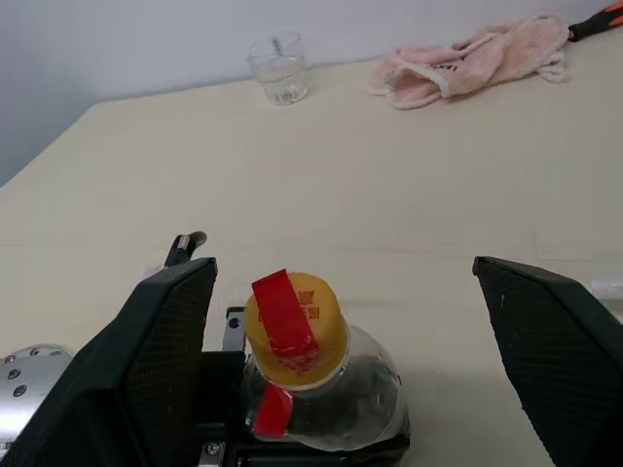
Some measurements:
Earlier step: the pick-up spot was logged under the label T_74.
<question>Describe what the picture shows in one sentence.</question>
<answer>A clear bottle with a yellow cap and red tape sits between the dark jaws of a gripper, with a pale table behind it holding a clear glass and a pink cloth.</answer>
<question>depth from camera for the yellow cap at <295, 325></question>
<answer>10.1 centimeters.</answer>
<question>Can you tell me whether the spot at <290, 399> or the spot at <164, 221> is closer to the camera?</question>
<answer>The spot at <290, 399>.</answer>
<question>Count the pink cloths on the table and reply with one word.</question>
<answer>One</answer>
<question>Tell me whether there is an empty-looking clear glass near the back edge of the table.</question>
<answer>Yes, there is.</answer>
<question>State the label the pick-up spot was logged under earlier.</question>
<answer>T_74</answer>
